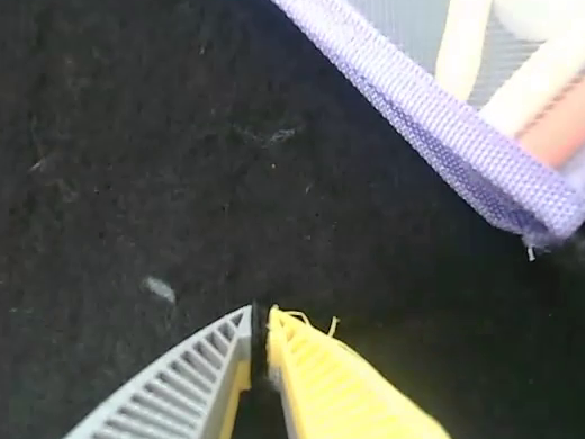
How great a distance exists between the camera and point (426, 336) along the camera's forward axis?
0.476 feet

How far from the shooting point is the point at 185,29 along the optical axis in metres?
0.149

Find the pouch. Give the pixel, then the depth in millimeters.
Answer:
(432,116), 132 millimeters

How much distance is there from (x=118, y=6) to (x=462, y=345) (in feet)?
0.456

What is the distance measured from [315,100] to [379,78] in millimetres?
22

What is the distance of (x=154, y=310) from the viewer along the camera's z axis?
0.473ft

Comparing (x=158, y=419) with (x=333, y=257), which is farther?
(x=333, y=257)

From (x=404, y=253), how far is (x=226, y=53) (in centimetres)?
7.8

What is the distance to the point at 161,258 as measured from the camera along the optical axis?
14.5 cm

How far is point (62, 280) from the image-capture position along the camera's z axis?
144mm

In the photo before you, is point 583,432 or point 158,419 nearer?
point 158,419

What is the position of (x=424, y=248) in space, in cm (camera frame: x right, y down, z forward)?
(3.8, 0.8, 14.7)

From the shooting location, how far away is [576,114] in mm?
145

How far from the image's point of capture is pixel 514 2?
15.0 cm

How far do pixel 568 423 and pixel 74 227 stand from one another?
149 millimetres

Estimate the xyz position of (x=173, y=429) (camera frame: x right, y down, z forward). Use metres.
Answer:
(-0.021, 0.036, 0.089)

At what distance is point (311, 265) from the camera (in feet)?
0.479
